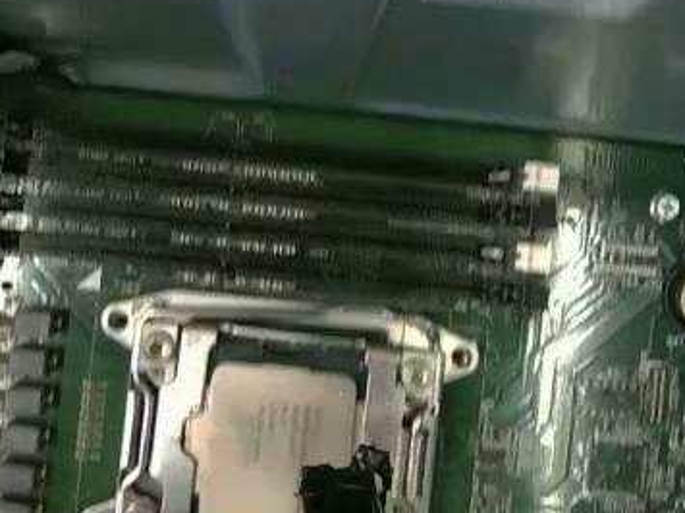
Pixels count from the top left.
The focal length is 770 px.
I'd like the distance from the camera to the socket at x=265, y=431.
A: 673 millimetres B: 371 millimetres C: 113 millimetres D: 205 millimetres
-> D
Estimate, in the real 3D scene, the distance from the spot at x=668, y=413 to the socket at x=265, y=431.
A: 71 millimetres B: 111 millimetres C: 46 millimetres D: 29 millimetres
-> B
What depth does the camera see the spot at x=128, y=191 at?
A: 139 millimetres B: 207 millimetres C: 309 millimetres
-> B
